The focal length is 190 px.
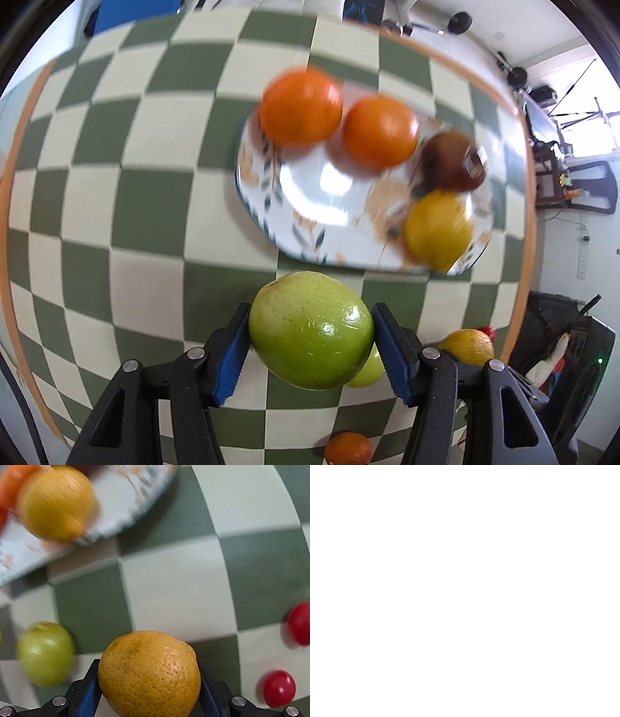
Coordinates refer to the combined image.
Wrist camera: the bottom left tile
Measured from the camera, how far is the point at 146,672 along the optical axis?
2.99 inches

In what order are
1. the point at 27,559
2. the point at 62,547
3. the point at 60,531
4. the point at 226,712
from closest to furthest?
the point at 226,712, the point at 60,531, the point at 62,547, the point at 27,559

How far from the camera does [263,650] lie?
0.131 metres

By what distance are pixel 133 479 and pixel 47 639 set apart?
0.503ft

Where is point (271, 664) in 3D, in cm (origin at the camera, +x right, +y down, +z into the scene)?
(9.7, 5.7, 12.8)

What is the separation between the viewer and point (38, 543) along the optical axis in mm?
172

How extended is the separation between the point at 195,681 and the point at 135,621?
0.083 metres

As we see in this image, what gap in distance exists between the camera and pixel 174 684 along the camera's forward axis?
0.247 ft

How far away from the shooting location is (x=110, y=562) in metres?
0.161

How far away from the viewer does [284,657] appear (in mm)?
126

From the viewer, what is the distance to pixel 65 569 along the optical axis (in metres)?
0.173

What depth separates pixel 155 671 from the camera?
7.6cm

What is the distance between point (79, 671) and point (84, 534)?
129 mm

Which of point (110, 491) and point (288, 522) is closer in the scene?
point (288, 522)

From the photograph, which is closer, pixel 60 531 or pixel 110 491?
pixel 60 531

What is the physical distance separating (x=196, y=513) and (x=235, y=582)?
2.48 inches

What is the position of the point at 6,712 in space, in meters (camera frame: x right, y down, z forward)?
(-0.063, 0.048, 0.049)

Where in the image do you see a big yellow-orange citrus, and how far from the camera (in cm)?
(150, 679), 7.5 cm
